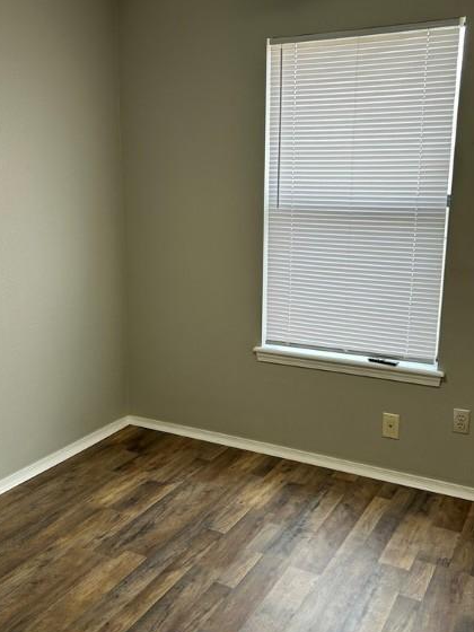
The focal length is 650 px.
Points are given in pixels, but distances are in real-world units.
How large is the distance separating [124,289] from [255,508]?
1.58m

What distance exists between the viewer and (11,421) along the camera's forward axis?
3.17 m

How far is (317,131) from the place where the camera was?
3.19 m

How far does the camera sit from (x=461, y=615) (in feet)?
7.42

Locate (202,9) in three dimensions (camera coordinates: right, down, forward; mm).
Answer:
(-178, -1580, 3345)

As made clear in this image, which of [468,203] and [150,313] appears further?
[150,313]

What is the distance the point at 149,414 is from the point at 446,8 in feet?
8.72

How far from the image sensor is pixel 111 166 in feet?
12.0

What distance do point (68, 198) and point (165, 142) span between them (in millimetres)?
631

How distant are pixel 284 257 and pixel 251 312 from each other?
1.16 ft

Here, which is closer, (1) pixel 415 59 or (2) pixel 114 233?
(1) pixel 415 59

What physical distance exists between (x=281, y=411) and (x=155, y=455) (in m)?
0.74

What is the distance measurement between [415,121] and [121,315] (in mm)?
1975

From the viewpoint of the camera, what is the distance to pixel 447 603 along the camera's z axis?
7.63 feet

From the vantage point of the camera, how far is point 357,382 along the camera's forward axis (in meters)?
3.28

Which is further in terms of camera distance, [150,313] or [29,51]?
[150,313]

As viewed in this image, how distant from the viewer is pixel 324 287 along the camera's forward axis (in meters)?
3.31

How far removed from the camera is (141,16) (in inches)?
139

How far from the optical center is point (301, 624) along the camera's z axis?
7.25ft

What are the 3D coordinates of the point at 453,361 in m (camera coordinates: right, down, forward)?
(1.01, 0.21, 3.04)

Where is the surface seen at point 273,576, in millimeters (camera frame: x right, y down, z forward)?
(141, 1003, 2480)
